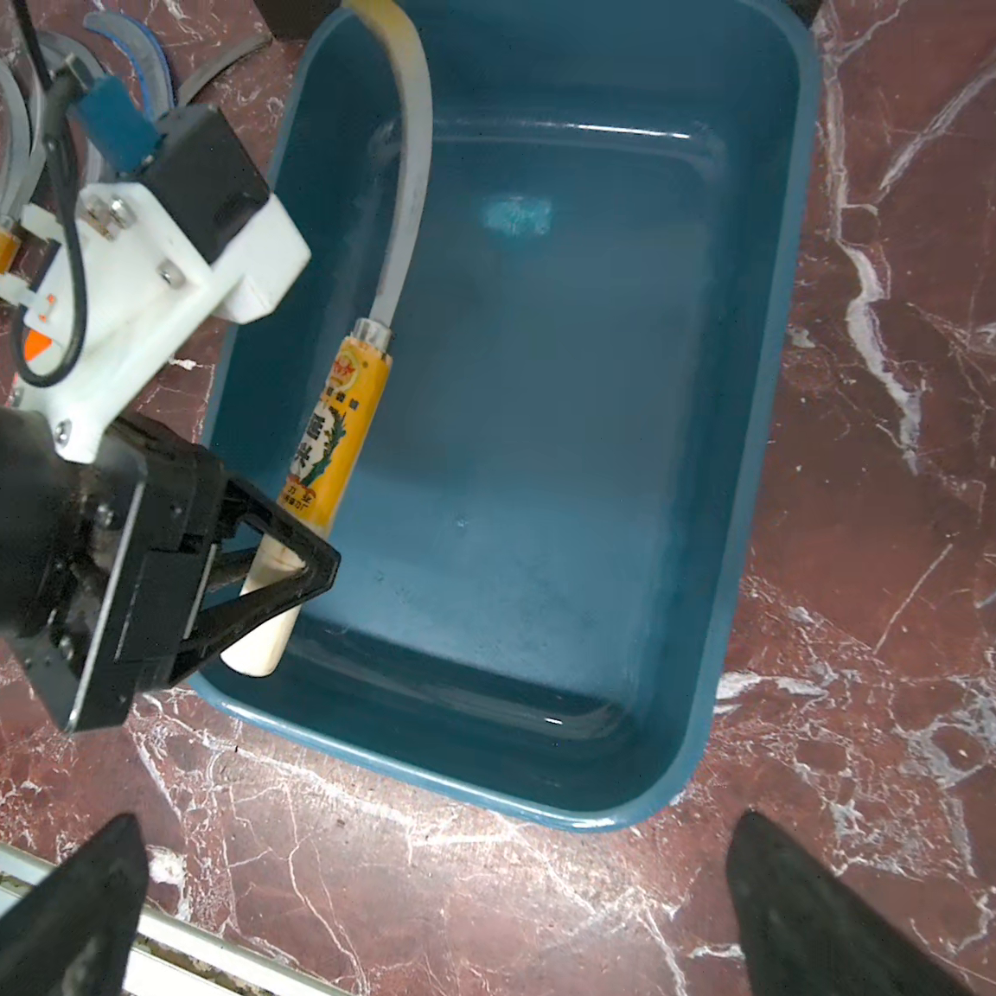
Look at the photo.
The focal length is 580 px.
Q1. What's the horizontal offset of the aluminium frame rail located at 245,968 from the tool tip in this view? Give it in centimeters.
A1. Probably 10.5 cm left.

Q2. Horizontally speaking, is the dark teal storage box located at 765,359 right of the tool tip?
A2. yep

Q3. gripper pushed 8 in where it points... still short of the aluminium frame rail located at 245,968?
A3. nope

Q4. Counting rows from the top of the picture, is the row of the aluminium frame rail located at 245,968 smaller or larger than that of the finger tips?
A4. The row number is larger for the aluminium frame rail located at 245,968.

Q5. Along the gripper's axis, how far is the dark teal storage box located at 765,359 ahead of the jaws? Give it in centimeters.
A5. 17.6 cm.

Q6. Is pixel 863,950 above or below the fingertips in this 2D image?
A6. In the 2D image, pixel 863,950 is below the fingertips.

